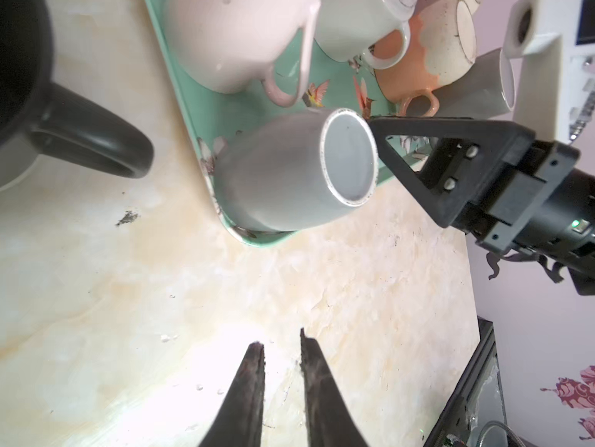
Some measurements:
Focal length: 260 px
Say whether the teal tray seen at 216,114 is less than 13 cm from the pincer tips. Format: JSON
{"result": false}
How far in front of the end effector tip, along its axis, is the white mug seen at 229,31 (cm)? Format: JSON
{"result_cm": 11.8}
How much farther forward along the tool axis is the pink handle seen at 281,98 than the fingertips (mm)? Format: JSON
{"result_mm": 170}
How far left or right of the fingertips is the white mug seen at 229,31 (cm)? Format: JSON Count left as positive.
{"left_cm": 2.8}
